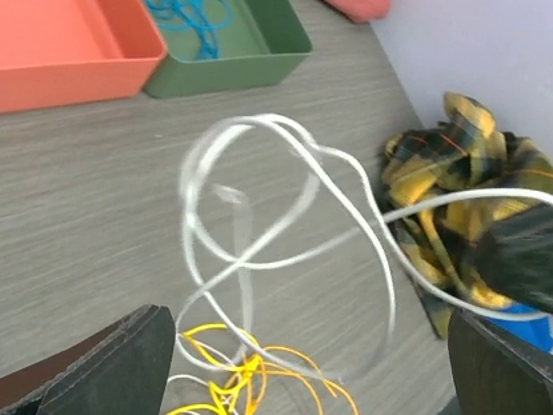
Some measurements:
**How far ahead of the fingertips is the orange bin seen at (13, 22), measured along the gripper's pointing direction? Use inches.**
12.9

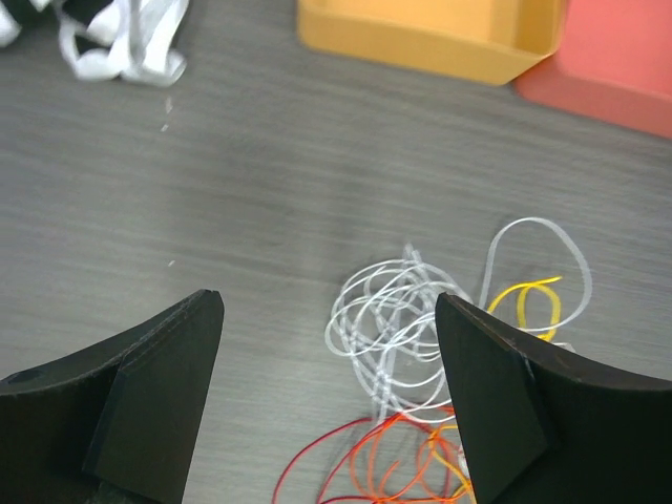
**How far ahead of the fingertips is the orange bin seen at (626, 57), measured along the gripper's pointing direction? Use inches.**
10.8

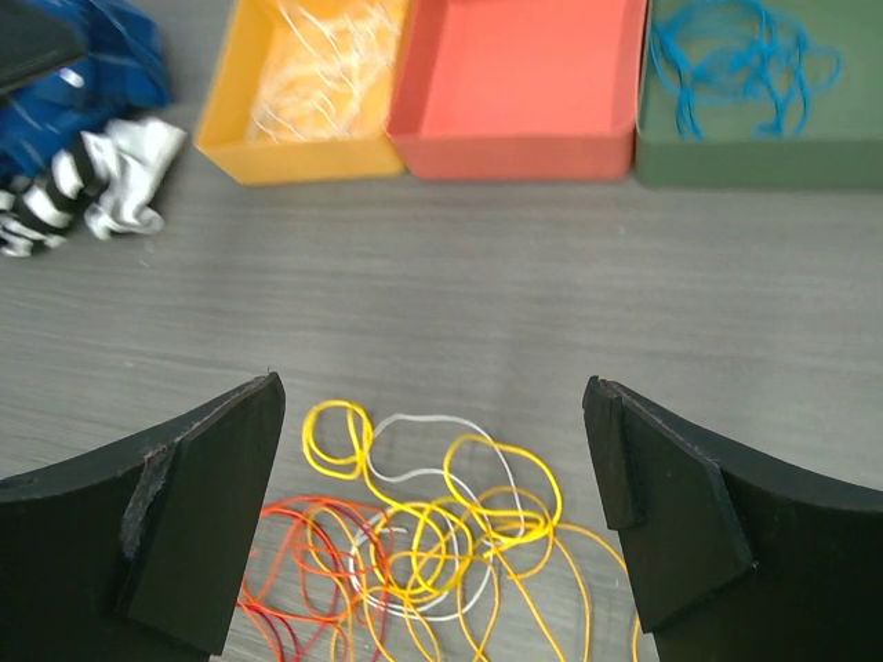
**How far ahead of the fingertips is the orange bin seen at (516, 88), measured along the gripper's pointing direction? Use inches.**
14.4

